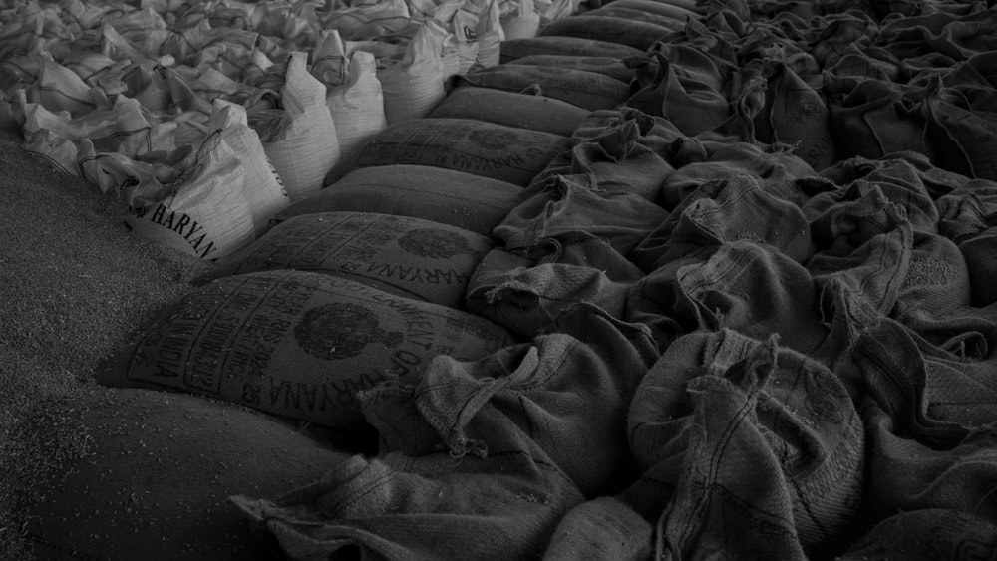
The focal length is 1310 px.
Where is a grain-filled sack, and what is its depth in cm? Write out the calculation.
Position in the image: (294, 345)
Opposite edges: (100, 369), (509, 336)
Span in pixels = √((509 − 100)² + (369 − 336)²) = 410 px
True span ≈ 78.0 cm
Depth = focal length × true span / span in pixels = 1310 × 78.0 / 410 = 249.2 cm
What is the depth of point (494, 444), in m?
2.10
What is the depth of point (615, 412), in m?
2.21
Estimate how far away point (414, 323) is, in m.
2.53
